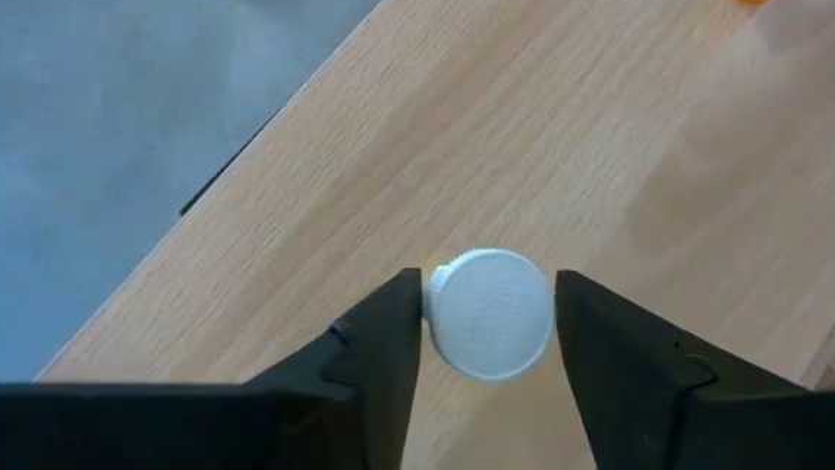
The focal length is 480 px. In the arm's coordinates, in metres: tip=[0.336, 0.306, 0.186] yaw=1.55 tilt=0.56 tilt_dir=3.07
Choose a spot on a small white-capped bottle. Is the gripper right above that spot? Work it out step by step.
Small white-capped bottle: at (487, 314)
Where the gripper would land: (498, 293)
Offset right in the picture ≈ -0.004 m
Offset up in the picture ≈ -0.004 m
Picture right, in the arm's axes = (cos(yaw), sin(yaw)) = (cos(1.55), sin(1.55)) = (0.021, 1.000)
Picture up, in the arm's axes = (-sin(yaw), cos(yaw)) = (-1.000, 0.021)
Move = offset right × picture right + offset up × picture up = -0.004 × (0.021, 1.000) + (-0.004) × (-1.000, 0.021) = (0.004, -0.004) m
Goal = tip + move = (0.336, 0.306) + (0.004, -0.004) = (0.340, 0.302) m
Distance to move = √(0.004² + (-0.004)²) = 0.006 m
Lined up (within 0.02 m)? 0.006 < 0.02, so yes
